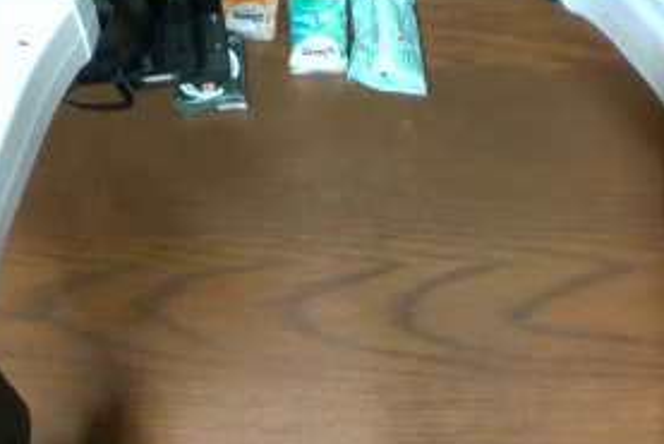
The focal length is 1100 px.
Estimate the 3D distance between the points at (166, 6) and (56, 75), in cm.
20.0
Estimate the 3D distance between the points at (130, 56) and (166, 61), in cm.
3.2
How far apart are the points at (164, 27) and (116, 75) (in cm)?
4.3
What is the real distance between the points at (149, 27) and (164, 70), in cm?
3.6
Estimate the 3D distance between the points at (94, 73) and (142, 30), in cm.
5.9
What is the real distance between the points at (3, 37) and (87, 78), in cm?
20.9
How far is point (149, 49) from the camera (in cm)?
69.2
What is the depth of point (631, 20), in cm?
62.2
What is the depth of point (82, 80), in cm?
69.7
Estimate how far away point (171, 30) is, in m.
0.704
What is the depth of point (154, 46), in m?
0.699
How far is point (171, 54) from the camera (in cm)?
70.1
